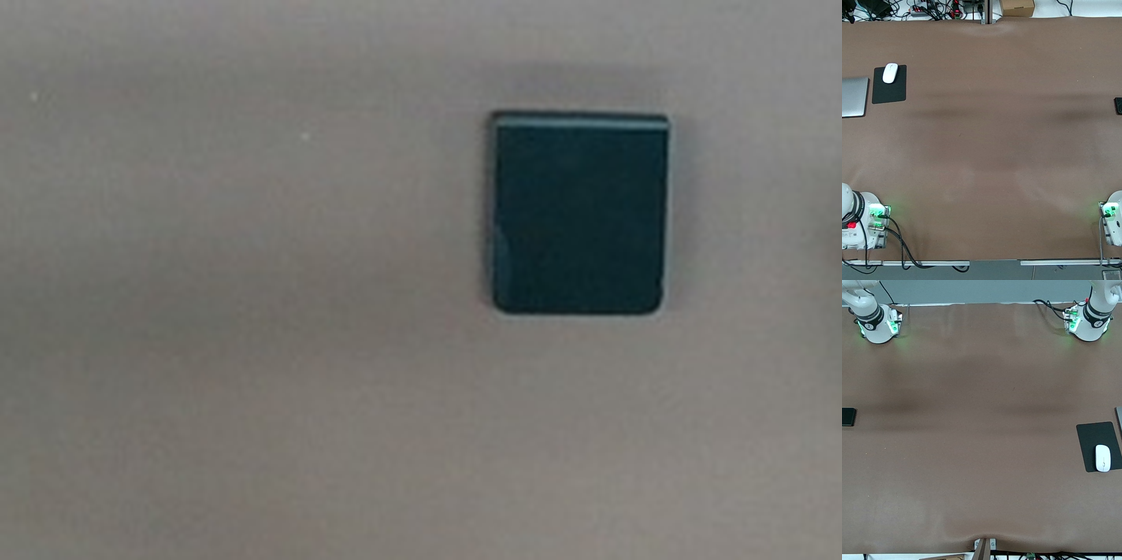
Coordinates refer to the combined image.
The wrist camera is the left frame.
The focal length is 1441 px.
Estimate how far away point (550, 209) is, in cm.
59.0
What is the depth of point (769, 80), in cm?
59.2
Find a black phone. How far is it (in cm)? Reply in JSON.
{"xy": [580, 213], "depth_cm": 59.1}
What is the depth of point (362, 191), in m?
0.595
